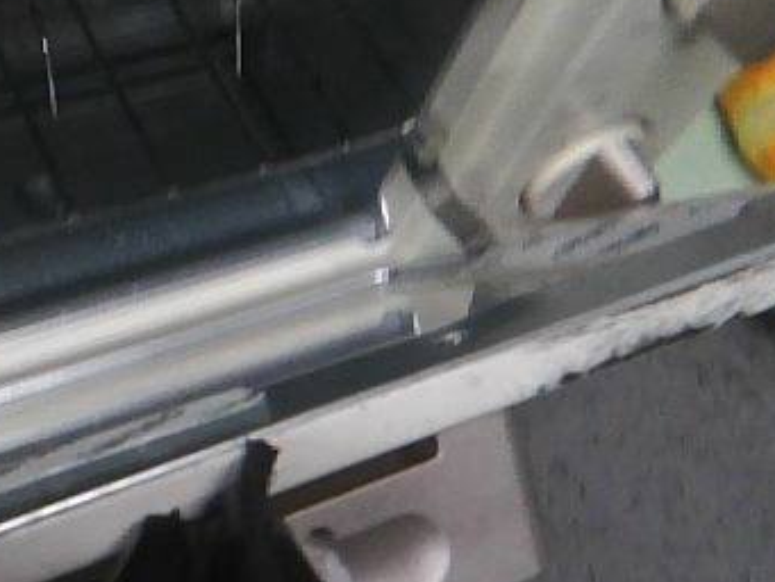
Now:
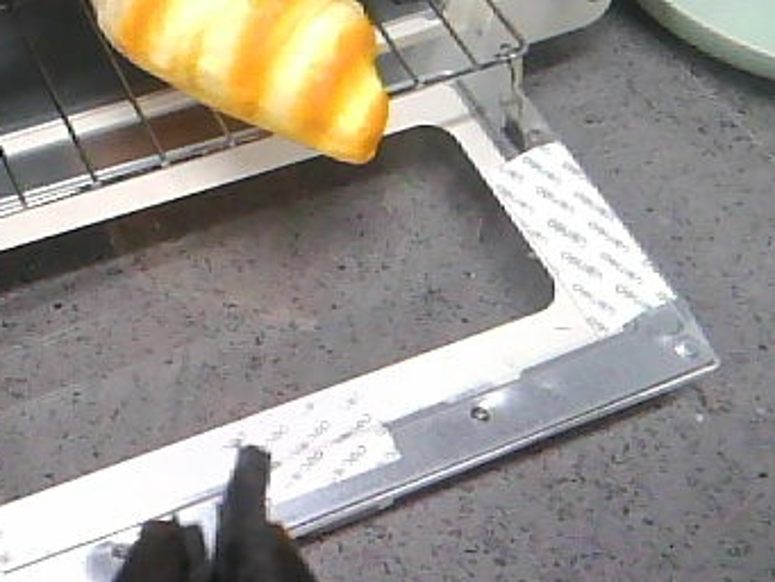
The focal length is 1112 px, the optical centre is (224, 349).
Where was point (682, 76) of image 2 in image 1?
hidden
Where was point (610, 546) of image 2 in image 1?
out of view
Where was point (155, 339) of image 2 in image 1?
out of view
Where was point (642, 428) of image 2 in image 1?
out of view
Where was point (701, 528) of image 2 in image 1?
out of view
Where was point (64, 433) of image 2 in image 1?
out of view
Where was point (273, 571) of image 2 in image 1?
on the gripper
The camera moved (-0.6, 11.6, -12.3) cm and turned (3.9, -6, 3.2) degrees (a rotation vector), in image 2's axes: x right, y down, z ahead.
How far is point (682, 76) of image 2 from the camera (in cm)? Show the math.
In image 1: hidden, so can't triangulate
Depth by eye ≈ 48.2 cm
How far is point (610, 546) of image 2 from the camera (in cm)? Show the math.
In image 1: out of view, so can't triangulate
Depth by eye ≈ 36.1 cm
